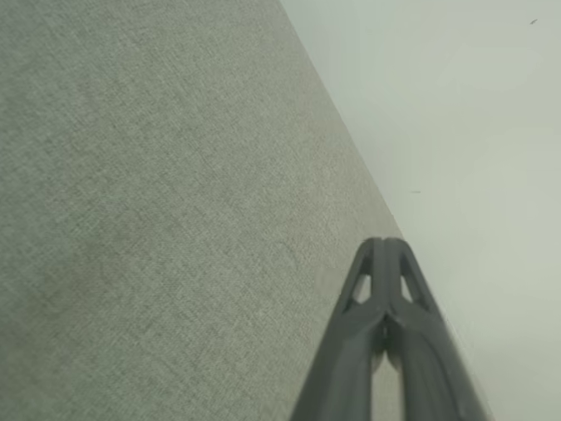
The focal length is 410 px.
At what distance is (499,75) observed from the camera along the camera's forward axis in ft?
1.77

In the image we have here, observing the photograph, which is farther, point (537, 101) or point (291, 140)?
point (537, 101)

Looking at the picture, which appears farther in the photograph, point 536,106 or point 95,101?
point 536,106

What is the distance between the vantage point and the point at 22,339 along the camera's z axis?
0.14m

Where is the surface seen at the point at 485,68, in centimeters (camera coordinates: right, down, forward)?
(29.1, -20.6, 54.1)

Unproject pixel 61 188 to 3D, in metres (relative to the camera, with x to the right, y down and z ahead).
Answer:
(-0.078, -0.008, 0.165)

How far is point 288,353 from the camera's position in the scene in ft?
0.75

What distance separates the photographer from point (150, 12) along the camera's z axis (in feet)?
0.78

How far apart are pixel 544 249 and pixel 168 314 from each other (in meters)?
0.69

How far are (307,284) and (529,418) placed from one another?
36.89 inches

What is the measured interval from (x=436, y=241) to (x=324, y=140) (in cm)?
40.5

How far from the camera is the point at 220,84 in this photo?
267mm

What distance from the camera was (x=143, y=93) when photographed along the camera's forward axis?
21.0cm

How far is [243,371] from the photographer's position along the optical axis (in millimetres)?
200

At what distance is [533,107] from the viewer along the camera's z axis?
543 millimetres

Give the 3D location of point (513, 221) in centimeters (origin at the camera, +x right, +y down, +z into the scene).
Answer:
(39.9, 1.6, 63.1)

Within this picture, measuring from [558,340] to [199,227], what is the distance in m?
0.83

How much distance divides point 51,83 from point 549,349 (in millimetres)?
919

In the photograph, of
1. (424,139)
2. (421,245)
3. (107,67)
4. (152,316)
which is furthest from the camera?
(421,245)

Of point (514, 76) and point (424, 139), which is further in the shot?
point (424, 139)

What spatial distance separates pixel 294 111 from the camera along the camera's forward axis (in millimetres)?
348

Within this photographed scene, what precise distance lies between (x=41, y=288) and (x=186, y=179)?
0.272ft

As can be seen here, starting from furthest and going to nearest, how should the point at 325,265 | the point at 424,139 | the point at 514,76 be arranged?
the point at 424,139
the point at 514,76
the point at 325,265
